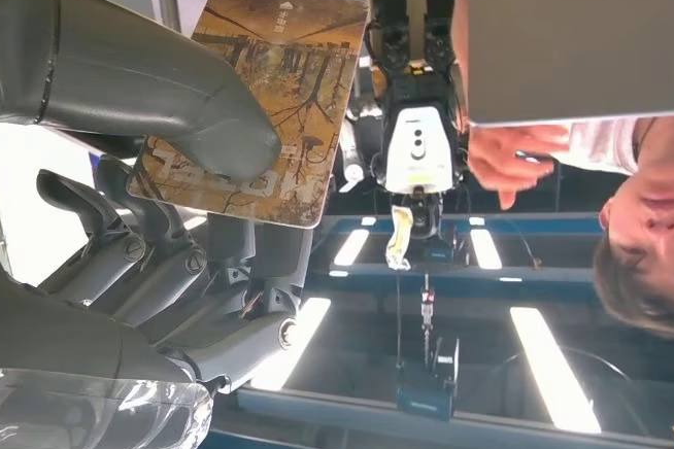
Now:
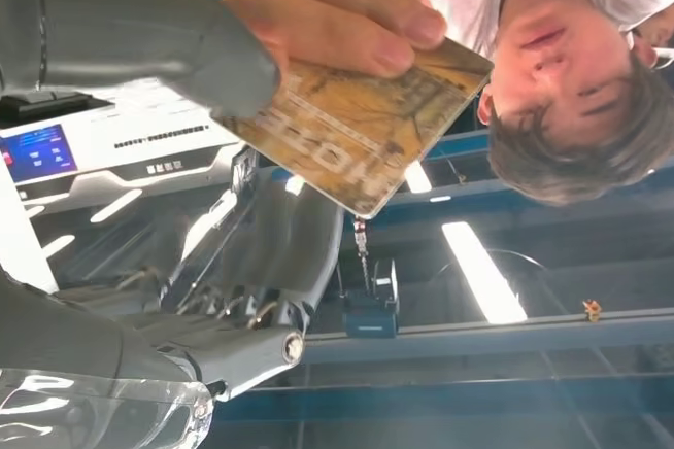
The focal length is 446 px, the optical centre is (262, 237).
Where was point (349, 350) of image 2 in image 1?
[396, 424]
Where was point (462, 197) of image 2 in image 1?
[535, 281]
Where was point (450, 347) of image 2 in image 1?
[508, 445]
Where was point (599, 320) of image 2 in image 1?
out of view
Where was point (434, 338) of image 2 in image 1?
[491, 430]
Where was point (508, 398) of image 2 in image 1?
out of view
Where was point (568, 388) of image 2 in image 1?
out of view
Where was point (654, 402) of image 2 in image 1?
out of view
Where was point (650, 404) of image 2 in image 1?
out of view
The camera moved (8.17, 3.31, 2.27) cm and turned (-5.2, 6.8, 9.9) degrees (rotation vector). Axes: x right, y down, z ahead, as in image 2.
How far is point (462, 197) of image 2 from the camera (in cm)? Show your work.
Match in image 1: (535, 281)
Lens distortion: small
With the camera's turn undone = (535, 281) rotated by (5.2, -6.8, -9.9) degrees = (467, 199)
Shift in x = 467 − 462 = 5 px, too small to triangulate
Depth by eye ≈ 421.8 cm
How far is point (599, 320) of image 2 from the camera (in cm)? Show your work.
Match in image 1: out of view, so can't triangulate
Depth by eye ≈ 215.1 cm
